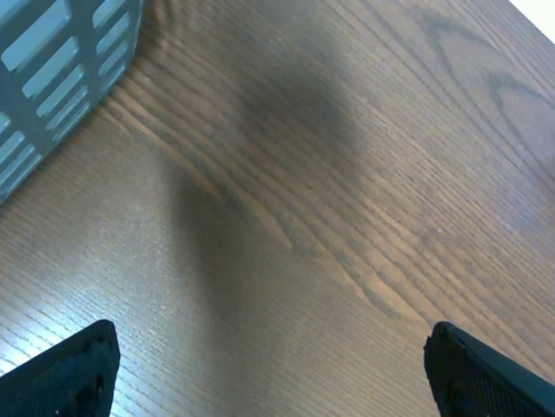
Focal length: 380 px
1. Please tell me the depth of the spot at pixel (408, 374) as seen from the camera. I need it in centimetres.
29.5 cm
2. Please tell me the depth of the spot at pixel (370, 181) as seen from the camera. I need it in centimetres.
31.0 cm
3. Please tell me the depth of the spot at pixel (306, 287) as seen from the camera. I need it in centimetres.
27.8 cm
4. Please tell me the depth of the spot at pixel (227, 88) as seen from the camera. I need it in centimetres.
28.2 cm
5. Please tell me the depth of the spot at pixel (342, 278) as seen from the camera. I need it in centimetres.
28.9 cm
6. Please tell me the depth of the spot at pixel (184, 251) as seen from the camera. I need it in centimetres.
25.4 cm
